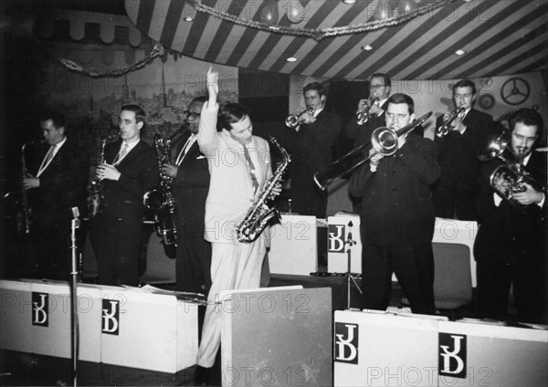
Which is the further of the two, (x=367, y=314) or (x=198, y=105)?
(x=198, y=105)

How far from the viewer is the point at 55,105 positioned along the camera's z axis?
775cm

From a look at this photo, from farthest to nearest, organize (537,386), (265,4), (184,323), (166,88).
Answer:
1. (166,88)
2. (265,4)
3. (184,323)
4. (537,386)

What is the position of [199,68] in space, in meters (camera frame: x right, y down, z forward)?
(-1.26, -2.11, 8.00)

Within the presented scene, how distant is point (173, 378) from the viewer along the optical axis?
10.9 feet

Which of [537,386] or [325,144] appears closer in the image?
[537,386]

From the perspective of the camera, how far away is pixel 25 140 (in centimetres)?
554

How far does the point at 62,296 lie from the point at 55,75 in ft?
16.5

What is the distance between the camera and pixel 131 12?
6371mm

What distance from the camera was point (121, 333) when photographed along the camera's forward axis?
3393 millimetres

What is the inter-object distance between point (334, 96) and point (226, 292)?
19.0ft

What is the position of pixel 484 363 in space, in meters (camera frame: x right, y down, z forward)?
(1.16, 0.94, 2.61)

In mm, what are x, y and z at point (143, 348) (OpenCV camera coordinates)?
(-919, 1093, 3338)

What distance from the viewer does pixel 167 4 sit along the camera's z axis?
19.4 ft

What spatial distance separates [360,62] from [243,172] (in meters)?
5.12

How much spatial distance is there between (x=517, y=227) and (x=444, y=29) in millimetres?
3939

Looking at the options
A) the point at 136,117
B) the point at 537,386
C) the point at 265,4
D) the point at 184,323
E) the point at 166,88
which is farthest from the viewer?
the point at 166,88

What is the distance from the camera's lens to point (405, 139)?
363 centimetres

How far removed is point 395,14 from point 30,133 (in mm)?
4886

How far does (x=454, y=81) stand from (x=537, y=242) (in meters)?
5.60

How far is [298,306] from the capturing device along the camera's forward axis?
2.97 metres

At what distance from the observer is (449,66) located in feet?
25.6

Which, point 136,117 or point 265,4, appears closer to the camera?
point 136,117
